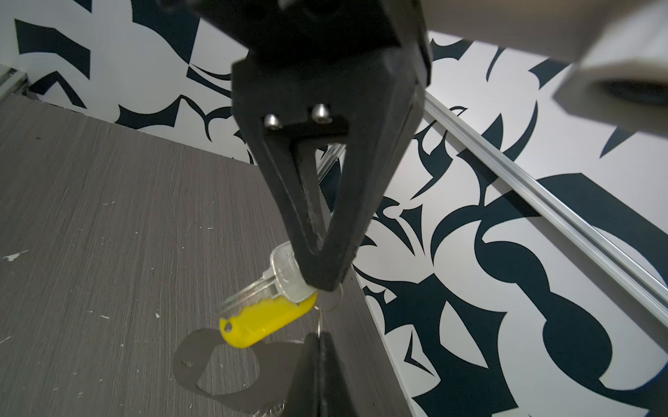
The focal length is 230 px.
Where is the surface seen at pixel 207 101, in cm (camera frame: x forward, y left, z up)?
(61.1, 29.2, 27.0)

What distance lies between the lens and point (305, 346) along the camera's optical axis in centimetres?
8.3

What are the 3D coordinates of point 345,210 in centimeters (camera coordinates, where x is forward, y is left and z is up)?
(8.3, -0.9, 0.0)

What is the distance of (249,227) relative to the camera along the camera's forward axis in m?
0.54

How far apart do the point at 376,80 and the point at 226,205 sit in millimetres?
532

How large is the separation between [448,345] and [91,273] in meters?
0.63

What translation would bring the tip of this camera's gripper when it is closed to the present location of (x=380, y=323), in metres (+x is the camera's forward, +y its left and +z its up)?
(0.500, -0.158, -0.217)

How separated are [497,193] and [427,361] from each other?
355 mm

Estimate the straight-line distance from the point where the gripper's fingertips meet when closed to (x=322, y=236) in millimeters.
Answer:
41

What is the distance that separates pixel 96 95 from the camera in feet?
1.73

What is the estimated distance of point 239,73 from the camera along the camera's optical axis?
0.298 ft

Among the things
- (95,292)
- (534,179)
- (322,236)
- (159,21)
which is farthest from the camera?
(159,21)

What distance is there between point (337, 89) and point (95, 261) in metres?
0.44

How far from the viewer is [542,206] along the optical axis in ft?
1.21

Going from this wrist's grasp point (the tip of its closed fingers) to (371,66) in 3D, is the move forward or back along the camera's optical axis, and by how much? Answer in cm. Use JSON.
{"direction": "back", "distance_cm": 3.1}

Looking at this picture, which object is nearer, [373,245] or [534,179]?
[534,179]

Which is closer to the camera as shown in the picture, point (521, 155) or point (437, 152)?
point (521, 155)

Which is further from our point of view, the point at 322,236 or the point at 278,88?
the point at 322,236

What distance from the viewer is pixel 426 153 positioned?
574 millimetres

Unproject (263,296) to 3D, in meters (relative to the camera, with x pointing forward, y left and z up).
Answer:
(0.107, 0.026, -0.037)

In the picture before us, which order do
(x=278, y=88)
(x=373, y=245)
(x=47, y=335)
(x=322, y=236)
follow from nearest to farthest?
(x=278, y=88), (x=322, y=236), (x=47, y=335), (x=373, y=245)

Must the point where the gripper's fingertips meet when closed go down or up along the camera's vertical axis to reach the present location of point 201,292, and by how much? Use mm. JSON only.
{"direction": "down", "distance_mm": 77}

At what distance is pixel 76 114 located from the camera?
47.6cm

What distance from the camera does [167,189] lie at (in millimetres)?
482

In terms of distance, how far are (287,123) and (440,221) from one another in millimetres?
529

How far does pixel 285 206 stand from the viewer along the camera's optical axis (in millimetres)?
99

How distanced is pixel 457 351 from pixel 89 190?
2.385ft
